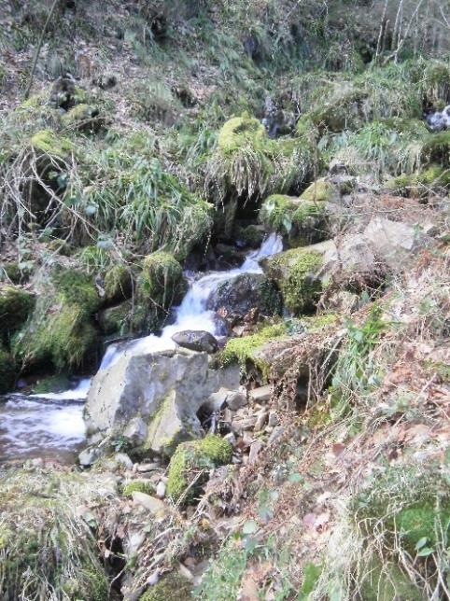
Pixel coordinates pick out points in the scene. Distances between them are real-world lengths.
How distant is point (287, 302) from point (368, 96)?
6162mm

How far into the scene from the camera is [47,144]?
7152 mm

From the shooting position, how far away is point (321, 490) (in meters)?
2.70

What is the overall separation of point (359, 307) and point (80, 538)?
9.08ft

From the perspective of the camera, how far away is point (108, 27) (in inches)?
459

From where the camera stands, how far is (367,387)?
10.4 feet

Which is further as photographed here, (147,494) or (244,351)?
(244,351)

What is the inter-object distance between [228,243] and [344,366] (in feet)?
14.5

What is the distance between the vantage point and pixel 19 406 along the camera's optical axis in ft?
17.3

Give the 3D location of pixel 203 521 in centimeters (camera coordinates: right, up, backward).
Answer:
(-12, -121, -309)

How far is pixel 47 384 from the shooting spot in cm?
564

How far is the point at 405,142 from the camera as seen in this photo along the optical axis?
8367 mm

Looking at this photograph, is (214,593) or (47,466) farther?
(47,466)

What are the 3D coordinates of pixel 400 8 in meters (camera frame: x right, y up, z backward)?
(0.96, 1.60, -3.07)

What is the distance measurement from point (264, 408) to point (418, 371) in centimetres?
141

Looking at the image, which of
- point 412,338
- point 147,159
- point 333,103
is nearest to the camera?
point 412,338

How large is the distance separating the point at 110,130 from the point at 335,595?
7.97 m

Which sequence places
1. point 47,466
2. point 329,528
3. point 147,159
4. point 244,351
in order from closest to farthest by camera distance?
point 329,528 → point 47,466 → point 244,351 → point 147,159

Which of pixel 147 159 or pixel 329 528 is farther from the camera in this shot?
pixel 147 159

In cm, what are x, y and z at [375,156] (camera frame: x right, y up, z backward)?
(223, 214, -832)

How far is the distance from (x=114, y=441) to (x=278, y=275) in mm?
2647

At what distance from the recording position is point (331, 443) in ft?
10.1

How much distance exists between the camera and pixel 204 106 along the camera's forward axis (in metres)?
10.8
